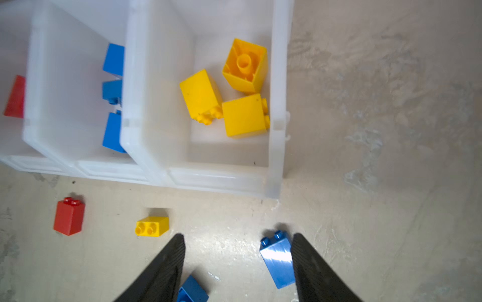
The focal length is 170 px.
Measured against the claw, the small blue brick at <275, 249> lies right.
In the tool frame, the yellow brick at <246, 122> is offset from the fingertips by 1.0cm to the right, 3.5cm up and 9.4cm forward.
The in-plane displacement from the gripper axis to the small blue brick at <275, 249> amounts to 3.8cm to the right and 7.4cm down.
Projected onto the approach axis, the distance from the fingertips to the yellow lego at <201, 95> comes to 11.5cm.
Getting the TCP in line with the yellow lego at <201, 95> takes 3.5cm to the left and 5.5cm up.
